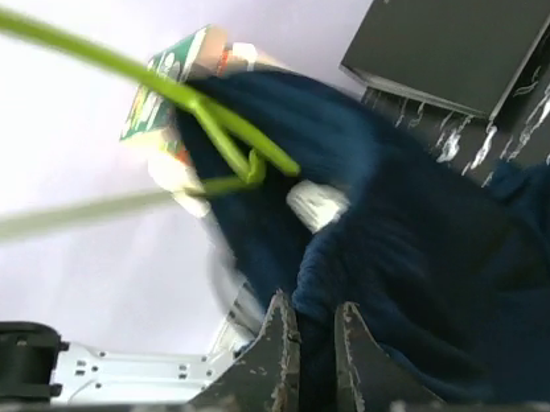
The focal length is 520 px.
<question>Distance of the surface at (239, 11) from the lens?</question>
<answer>Around 0.809 m.</answer>
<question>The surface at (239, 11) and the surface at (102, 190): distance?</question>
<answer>I'd say 0.342 m.</answer>
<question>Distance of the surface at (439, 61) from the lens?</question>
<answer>I'd say 0.679 m.</answer>
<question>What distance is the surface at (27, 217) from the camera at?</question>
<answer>It's about 0.783 m away.</answer>
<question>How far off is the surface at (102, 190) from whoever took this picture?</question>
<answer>Maybe 0.812 m.</answer>
